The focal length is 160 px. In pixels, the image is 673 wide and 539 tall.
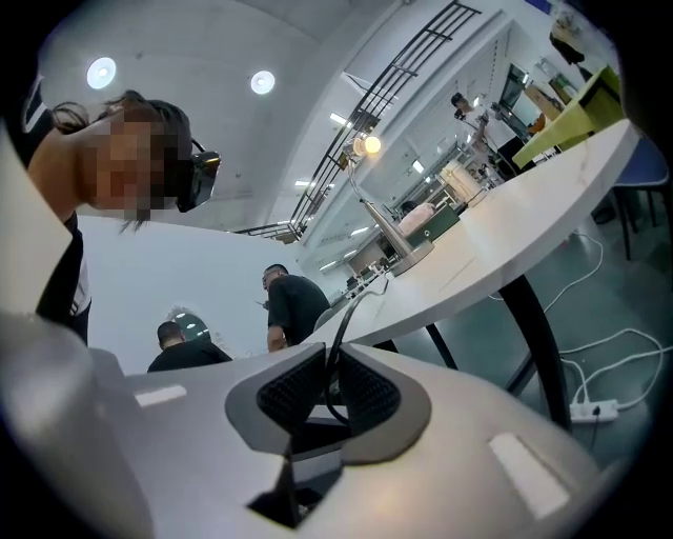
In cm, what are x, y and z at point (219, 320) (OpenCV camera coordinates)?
(-122.7, 59.2, 143.2)

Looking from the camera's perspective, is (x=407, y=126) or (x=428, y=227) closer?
(x=428, y=227)

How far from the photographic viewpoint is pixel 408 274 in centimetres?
33.4

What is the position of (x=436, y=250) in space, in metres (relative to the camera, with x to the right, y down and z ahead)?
(0.238, -0.035, 0.331)

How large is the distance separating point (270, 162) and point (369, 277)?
559.4cm

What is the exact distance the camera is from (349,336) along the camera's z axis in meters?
0.205

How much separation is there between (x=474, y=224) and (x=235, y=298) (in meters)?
2.093

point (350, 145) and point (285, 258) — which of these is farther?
point (285, 258)

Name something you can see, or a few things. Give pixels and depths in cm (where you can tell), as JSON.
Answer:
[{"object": "cord", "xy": [344, 323]}, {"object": "lamp", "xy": [391, 227], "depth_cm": 44.9}, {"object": "power strip", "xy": [595, 412]}]

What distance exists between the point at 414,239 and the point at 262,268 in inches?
81.33

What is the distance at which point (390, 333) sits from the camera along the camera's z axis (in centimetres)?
14.9

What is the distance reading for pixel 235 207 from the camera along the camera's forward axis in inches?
207.08

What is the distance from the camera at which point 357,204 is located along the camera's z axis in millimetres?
3960

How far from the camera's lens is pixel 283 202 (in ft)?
20.563

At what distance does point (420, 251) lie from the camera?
0.379 metres

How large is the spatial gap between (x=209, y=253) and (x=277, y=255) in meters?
0.983

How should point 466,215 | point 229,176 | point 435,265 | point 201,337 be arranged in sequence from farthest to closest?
point 229,176
point 201,337
point 466,215
point 435,265

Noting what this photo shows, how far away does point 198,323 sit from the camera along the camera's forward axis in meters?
1.272
